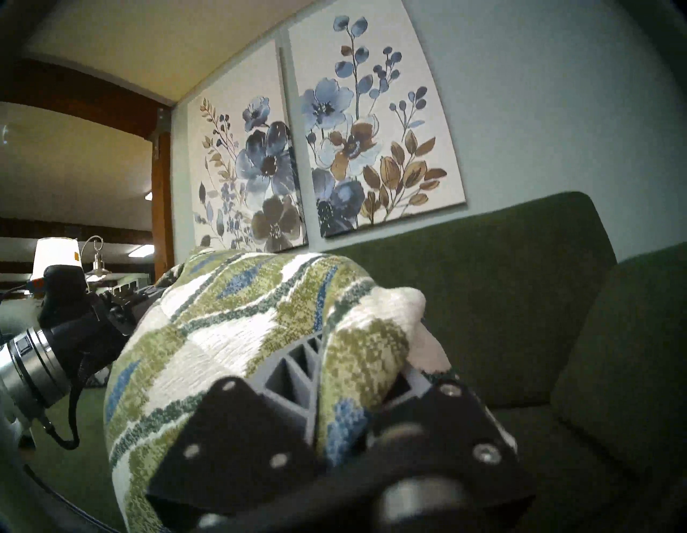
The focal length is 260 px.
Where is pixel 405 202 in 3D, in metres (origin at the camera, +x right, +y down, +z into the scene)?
(0.259, -0.241, 1.007)

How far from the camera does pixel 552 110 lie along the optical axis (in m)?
0.779

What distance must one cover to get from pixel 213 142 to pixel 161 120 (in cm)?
76.9

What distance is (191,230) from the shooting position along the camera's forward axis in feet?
5.470

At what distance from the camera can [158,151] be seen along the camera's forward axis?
70.52 inches

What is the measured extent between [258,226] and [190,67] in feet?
4.337

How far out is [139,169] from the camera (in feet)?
8.506

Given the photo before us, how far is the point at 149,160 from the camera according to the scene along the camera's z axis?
2.493 m

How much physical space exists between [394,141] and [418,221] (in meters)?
0.342

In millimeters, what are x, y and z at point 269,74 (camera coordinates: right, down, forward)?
(-382, -1040, 1314)

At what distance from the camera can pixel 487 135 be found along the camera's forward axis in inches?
35.00

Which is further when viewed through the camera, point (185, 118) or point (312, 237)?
point (185, 118)

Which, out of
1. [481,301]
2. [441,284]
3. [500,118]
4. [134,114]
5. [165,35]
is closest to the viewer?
[481,301]

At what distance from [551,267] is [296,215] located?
1021 mm

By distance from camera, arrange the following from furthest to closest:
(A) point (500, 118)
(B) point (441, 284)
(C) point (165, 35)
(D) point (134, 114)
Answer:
(D) point (134, 114), (C) point (165, 35), (A) point (500, 118), (B) point (441, 284)

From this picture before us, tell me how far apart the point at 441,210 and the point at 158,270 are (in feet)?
6.188

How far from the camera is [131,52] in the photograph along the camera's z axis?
1.244 metres

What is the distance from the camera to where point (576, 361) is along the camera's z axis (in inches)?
12.65

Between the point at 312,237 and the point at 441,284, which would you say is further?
the point at 312,237

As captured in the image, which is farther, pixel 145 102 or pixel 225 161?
pixel 145 102

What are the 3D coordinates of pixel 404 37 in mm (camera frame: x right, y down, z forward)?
(279, -976, 979)

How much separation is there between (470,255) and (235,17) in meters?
1.825

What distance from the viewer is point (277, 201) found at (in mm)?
1290
